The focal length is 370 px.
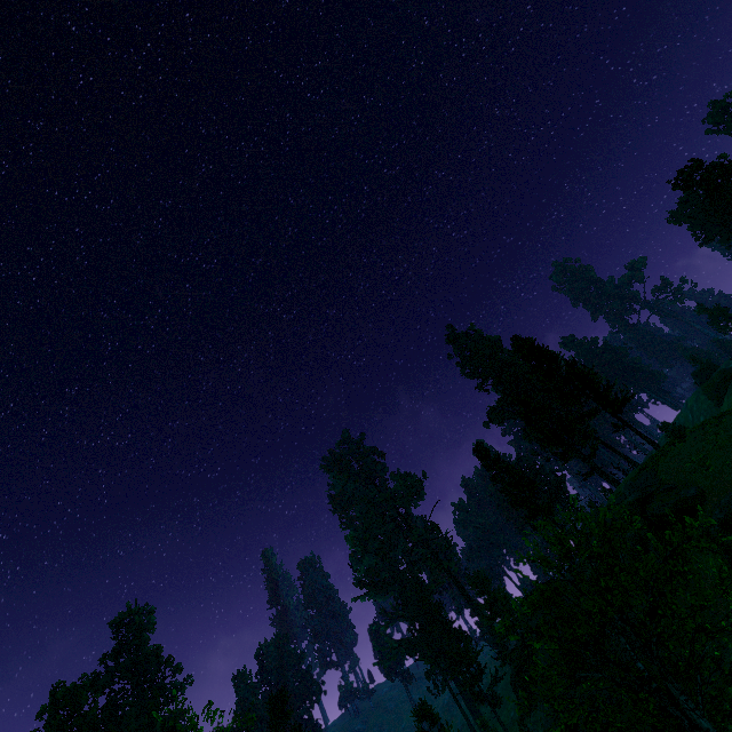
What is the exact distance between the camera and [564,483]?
67.1 metres

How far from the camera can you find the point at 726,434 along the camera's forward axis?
23.4 meters

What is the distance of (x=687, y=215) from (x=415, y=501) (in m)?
78.0

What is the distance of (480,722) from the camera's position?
4450 centimetres

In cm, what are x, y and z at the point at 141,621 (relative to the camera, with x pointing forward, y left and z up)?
(7512, 4613, -5247)

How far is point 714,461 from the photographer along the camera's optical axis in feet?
75.1

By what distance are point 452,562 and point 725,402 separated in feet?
172

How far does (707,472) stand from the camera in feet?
74.6

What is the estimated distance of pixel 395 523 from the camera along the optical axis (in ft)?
258

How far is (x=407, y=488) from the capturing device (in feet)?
243

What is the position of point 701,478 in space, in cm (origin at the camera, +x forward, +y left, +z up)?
(2305, -2114, -709)

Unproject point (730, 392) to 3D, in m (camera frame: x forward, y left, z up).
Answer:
(56.56, -56.30, -4.15)

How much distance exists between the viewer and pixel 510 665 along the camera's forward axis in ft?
199

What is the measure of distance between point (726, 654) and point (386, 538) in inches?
2478

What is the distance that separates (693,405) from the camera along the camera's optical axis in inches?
2766
